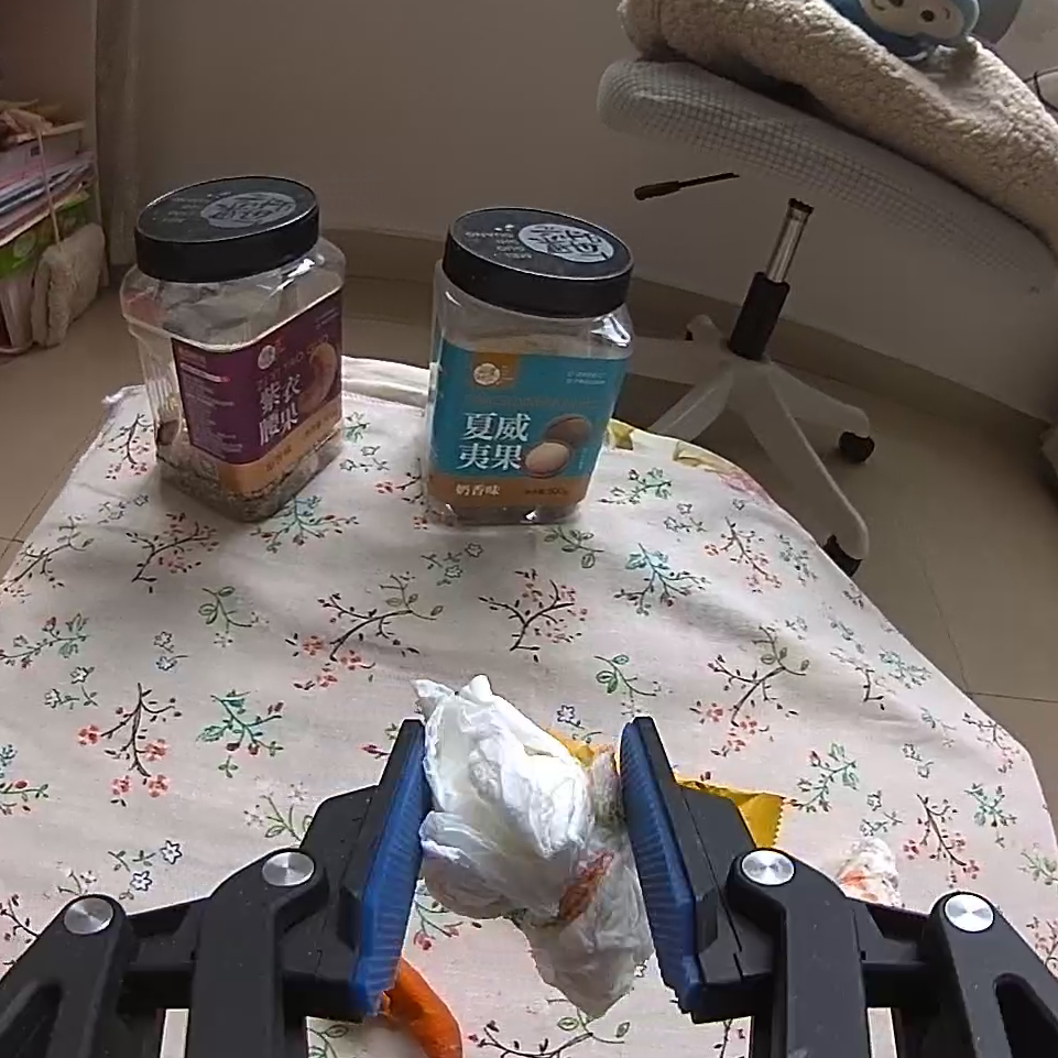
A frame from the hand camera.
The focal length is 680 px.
| measured depth of the table at (123, 617) | 30.0 centimetres |
| the teal-labelled jar at (530, 374) - width | 9.3 centimetres |
| distance camera to the teal-labelled jar at (530, 374) | 30.9 centimetres |
| measured depth of the purple-labelled jar at (243, 341) | 27.8 centimetres |
| camera-to-crumpled white tissue wad at (521, 825) distance | 9.9 centimetres |
